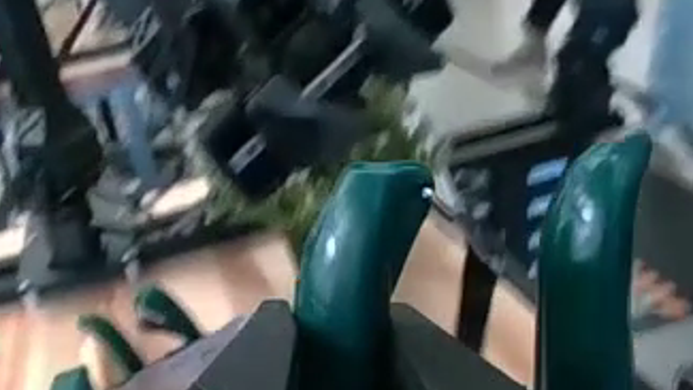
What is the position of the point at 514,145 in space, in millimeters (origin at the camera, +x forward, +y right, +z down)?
(837, 194, -56)

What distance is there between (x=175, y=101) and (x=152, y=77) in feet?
0.105

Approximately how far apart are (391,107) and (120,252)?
35.4 centimetres

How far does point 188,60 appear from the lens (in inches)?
19.97

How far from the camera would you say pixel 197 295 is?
2.179ft

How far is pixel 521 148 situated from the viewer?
0.833 m

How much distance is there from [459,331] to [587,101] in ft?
1.297

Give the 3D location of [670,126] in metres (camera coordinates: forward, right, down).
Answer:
(2.634, 1.159, -0.243)

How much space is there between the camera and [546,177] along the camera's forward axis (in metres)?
0.845

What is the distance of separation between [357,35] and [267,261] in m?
0.323

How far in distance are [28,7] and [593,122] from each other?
63.0cm

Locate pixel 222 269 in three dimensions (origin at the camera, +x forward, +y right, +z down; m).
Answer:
(0.706, -0.130, 0.078)

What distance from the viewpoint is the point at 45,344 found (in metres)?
0.618

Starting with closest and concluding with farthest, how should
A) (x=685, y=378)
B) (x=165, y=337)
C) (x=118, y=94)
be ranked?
(x=685, y=378)
(x=165, y=337)
(x=118, y=94)

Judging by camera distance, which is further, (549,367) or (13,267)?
(13,267)

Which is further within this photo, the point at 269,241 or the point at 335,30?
the point at 269,241

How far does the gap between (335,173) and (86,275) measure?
0.327 metres

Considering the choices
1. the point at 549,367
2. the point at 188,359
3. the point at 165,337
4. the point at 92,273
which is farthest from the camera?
the point at 92,273

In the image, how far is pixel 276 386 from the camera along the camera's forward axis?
75mm

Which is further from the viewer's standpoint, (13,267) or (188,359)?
(13,267)

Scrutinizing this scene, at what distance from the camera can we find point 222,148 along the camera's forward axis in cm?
42.2

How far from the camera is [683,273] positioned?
2160 mm

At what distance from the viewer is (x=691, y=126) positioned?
2553mm
